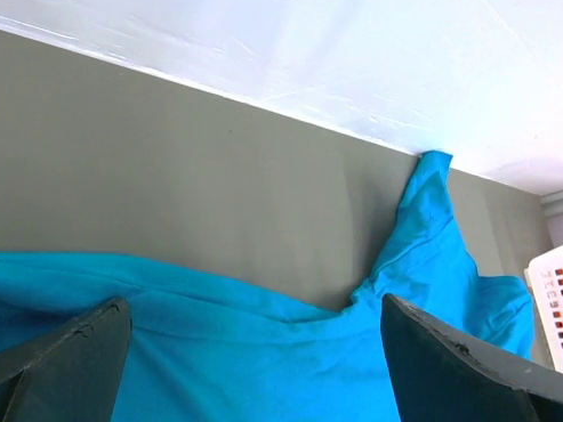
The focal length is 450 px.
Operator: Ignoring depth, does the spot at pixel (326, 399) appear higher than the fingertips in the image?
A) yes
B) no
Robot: B
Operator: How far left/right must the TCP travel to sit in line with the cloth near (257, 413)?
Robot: 0.003 m to the right.
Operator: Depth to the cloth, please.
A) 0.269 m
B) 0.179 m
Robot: B
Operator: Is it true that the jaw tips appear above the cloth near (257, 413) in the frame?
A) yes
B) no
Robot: A
